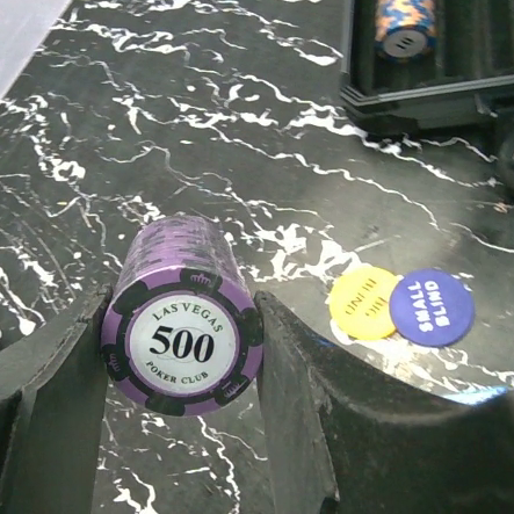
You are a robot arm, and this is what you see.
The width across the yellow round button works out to 0.04 m.
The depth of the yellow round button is 0.33 m.
